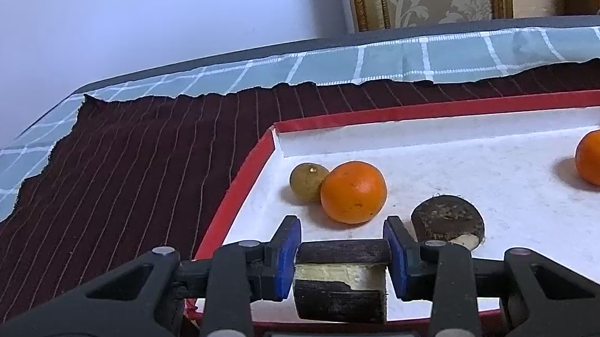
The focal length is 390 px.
### What's the actual width across the orange fruit located at x=352, y=193?
It's about 1.7 inches across.

### What distance is the tray located at x=497, y=153 from the camera at?
Approximately 11.5 inches.

### Depth to the orange fruit located at x=352, y=193, please.
9.5 inches from the camera.

